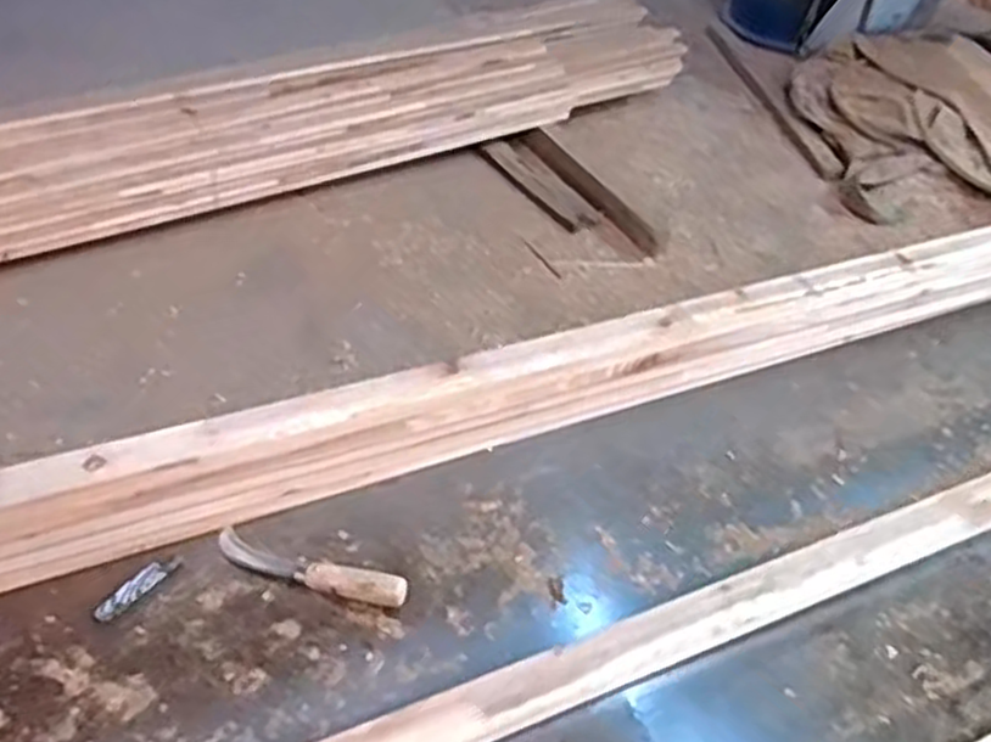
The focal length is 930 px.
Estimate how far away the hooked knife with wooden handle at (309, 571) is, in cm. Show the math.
Edge pixels: (217, 542), (407, 596)
Physical size ≈ 16.7 cm
Size in pixels = √((407 − 217)² + (596 − 542)²) = 198 px
Depth = focal length × physical size ÷ size in pixels = 930 × 16.7 ÷ 198 = 78.4 cm
